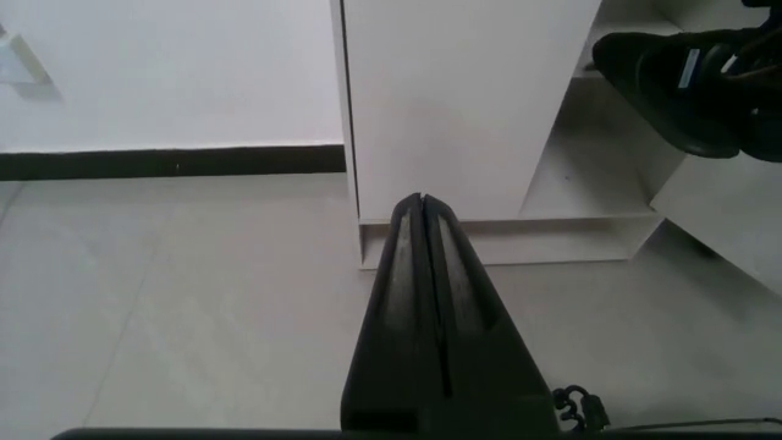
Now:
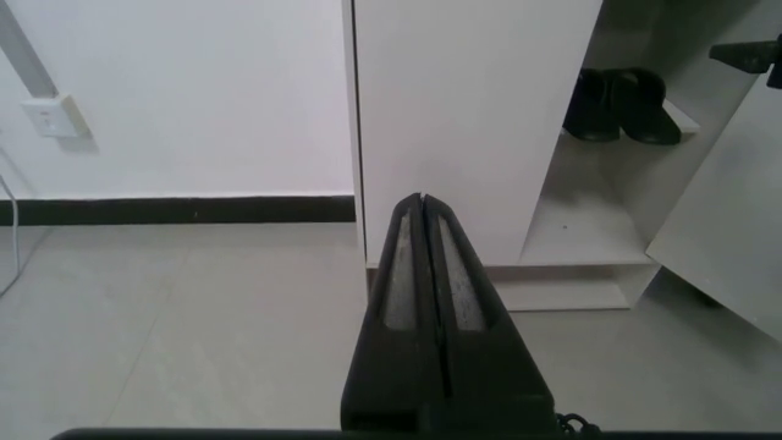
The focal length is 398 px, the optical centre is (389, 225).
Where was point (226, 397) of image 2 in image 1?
[220, 357]
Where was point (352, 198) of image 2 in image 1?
[342, 148]
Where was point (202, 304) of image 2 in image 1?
[190, 263]
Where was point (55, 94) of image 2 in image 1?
[2, 33]
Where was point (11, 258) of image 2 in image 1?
out of view
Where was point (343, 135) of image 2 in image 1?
[331, 78]
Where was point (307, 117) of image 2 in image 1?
[290, 59]
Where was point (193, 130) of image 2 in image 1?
[165, 75]
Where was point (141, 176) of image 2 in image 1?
[113, 127]
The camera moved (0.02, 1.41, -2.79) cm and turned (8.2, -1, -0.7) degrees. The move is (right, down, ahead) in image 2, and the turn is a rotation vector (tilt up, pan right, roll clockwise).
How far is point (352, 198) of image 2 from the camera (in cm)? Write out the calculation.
Same point in image 1: (342, 148)
Lens distortion: small
Corrected for the turn = (342, 148) rotated by (-8.2, 1, 0.7) degrees = (350, 205)
Parallax in y = 205 - 198 = 7 px, too small to triangulate
Estimated depth ≈ 69.9 cm
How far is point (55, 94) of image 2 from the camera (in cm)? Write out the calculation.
Same point in image 1: (2, 33)
Lens distortion: small
Corrected for the turn = (2, 33) rotated by (-8.2, 1, 0.7) degrees = (38, 97)
Parallax in x = 38 - 55 = -17 px
Pixels from centre = 38 - 389 = -351 px
Depth = (focal length · move right - pixels from centre · move ahead) / parallax = (398 · 0.02 - (-351) · (-2.79)) / (-17) = (7.96 - 979.29) / (-17) = -971.33 / (-17) = 57.1 cm
